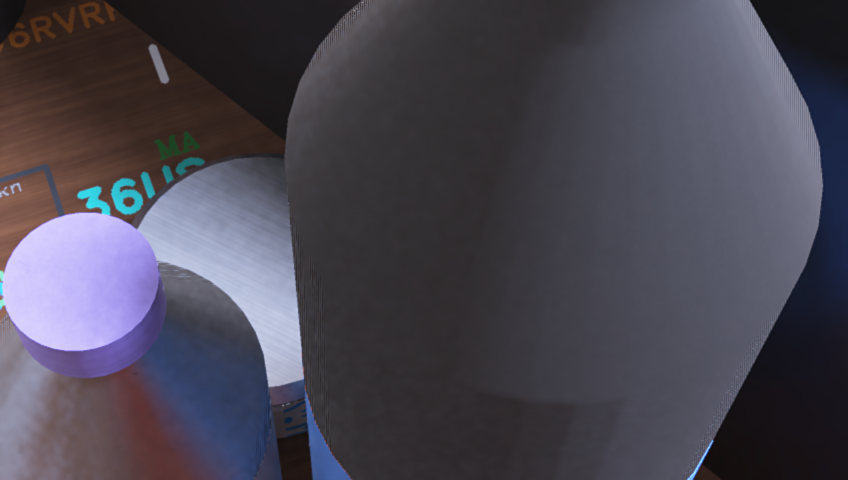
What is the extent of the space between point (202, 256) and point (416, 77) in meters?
0.26

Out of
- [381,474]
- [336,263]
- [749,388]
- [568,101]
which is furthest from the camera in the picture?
[749,388]

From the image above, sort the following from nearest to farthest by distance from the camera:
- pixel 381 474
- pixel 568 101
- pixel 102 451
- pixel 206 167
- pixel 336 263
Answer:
pixel 568 101
pixel 336 263
pixel 381 474
pixel 102 451
pixel 206 167

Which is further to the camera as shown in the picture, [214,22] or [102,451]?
[214,22]

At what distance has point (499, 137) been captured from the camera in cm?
21.5

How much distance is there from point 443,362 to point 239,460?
120 millimetres

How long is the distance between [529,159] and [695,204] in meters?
0.03

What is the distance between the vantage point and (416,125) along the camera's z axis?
0.734 feet

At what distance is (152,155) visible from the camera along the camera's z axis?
52.6 cm

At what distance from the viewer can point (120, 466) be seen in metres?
0.33

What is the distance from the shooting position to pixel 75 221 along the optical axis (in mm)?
312

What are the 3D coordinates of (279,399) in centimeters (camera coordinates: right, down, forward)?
(-4.1, 4.6, 45.2)

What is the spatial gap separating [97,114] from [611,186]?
34.6 cm

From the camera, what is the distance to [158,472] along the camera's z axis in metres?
0.33

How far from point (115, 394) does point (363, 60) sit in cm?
11.4

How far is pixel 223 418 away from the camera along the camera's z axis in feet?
1.11

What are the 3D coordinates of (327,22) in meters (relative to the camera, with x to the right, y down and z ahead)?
(-0.027, -0.062, 0.447)

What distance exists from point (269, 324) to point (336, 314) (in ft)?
0.69

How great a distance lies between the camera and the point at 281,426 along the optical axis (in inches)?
18.39

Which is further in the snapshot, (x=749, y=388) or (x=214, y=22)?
(x=214, y=22)

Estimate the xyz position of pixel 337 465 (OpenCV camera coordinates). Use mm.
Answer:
(-17, 45, 316)

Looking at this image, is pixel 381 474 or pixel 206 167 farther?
pixel 206 167

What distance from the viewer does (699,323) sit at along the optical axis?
236 mm
